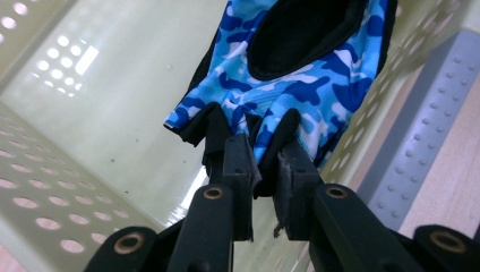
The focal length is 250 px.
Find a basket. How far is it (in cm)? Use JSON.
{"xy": [102, 173], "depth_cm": 17.3}
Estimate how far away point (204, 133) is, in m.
0.102
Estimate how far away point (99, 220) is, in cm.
12.2
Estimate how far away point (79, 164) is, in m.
0.176
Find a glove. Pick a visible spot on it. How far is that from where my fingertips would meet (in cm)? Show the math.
Where the fingertips would meet: at (260, 152), depth ≈ 11.4 cm
Glove: at (293, 60), depth ≈ 9.3 cm
Forward = object depth - fingertip depth = 9.3 - 11.4 = -2.1 cm
Right of the fingertips ≈ 1.1 cm
Down from the fingertips ≈ -3.6 cm
Total distance = sqrt(forward^2 + right^2 + down^2) = sqrt((-2.1)^2 + 1.1^2 + (-3.6)^2) = 4.3 cm
